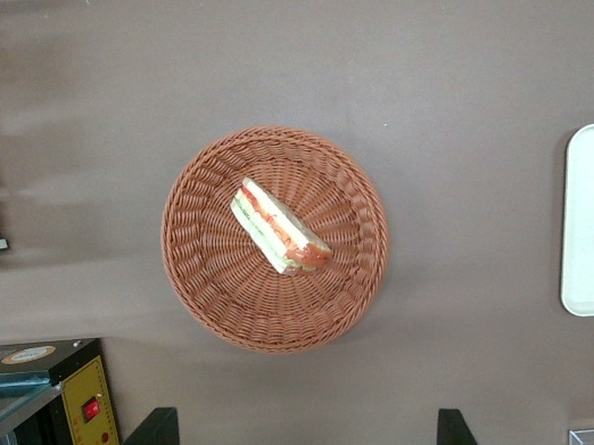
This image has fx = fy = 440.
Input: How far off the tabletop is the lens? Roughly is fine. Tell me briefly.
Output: It's 0.62 metres up.
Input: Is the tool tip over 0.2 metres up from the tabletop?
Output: Yes
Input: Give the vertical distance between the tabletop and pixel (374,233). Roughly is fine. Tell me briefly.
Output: It's 0.04 metres up.
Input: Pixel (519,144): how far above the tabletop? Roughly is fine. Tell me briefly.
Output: Its height is 0.00 metres.
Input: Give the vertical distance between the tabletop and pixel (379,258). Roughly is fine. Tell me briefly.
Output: Its height is 0.05 metres.
